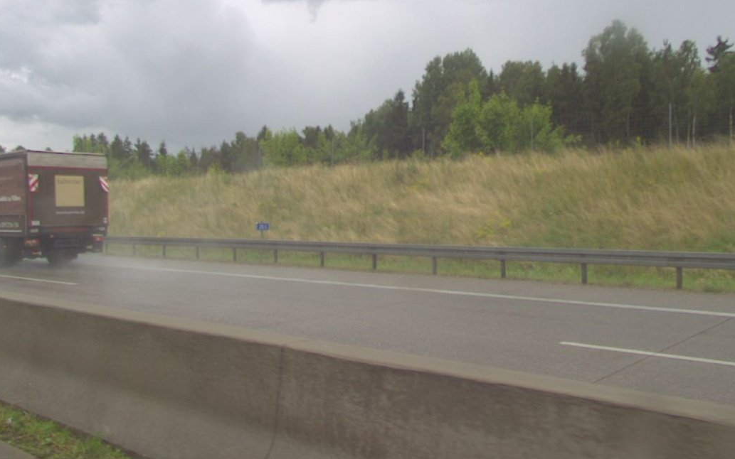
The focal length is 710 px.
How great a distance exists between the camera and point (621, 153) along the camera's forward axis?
23666 millimetres

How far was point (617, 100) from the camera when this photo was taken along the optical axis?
240 ft

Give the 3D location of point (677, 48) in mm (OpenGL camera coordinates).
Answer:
(30326, 17245, -69644)

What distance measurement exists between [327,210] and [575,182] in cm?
983

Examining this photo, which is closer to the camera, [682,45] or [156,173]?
[156,173]

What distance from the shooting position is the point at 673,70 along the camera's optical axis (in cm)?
7053

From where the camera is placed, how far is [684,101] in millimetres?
69649

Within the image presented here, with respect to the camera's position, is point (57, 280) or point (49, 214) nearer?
point (57, 280)

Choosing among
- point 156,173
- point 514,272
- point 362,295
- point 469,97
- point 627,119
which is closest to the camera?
point 362,295

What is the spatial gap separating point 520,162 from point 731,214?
807cm

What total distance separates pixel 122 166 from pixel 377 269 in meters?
7.88

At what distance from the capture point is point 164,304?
1231 centimetres

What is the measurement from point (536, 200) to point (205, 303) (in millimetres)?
13369

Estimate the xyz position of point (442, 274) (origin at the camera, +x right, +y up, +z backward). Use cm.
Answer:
(182, -105, -1740)

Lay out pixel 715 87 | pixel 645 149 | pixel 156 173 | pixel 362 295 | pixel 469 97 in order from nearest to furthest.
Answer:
pixel 362 295 < pixel 156 173 < pixel 645 149 < pixel 469 97 < pixel 715 87

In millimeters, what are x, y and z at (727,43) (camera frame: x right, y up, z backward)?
(34744, 17490, -68900)

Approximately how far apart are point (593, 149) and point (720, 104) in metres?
50.8

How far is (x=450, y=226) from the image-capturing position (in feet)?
75.0

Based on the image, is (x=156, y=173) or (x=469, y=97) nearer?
(x=156, y=173)

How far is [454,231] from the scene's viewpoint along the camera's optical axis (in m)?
22.6

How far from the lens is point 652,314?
425 inches

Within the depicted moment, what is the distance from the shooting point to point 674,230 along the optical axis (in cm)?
1911

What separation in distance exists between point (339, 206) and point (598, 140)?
9.92 metres
